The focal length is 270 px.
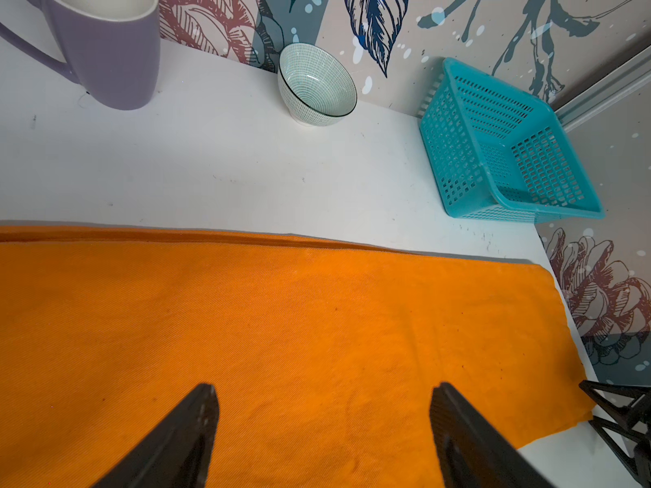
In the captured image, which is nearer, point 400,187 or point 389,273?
point 389,273

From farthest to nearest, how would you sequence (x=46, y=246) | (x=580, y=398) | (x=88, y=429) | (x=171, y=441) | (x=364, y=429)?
(x=580, y=398) > (x=364, y=429) > (x=46, y=246) > (x=88, y=429) > (x=171, y=441)

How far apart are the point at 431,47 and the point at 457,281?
14.02 inches

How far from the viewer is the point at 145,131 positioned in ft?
0.95

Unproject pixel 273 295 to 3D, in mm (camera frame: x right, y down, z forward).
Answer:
(-52, 49, 277)

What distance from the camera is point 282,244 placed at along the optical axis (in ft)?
1.03

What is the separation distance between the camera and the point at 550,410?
1.368 ft

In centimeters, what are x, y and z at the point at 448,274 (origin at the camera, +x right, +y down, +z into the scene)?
(19.0, 4.3, 41.8)

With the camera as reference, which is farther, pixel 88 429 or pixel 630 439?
pixel 630 439

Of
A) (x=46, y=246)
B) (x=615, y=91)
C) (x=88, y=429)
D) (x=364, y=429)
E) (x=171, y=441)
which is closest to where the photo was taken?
(x=171, y=441)

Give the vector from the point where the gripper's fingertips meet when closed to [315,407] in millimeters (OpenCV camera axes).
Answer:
(-10, 93, 161)

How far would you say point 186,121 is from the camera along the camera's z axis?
0.32 metres

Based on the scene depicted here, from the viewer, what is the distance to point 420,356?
0.34m

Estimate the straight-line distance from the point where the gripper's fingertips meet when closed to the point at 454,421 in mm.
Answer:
40

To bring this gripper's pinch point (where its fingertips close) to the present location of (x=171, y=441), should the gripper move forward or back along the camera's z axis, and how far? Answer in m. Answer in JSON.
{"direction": "back", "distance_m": 0.029}

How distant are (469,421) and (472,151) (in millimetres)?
399

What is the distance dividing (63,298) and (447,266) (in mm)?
440

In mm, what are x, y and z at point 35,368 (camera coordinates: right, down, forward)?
(-195, 79, 187)

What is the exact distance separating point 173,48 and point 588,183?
734mm

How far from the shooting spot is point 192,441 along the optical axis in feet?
0.25

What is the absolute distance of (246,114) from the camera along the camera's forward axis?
355mm

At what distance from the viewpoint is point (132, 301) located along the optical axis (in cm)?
22.0

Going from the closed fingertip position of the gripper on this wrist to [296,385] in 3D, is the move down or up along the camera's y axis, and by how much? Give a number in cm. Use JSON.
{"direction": "down", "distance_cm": 7.4}

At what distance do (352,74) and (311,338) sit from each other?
1.292ft

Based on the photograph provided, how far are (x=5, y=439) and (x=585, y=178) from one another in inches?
32.44

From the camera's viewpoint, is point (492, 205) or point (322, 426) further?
point (492, 205)

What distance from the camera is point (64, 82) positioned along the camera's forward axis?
0.887ft
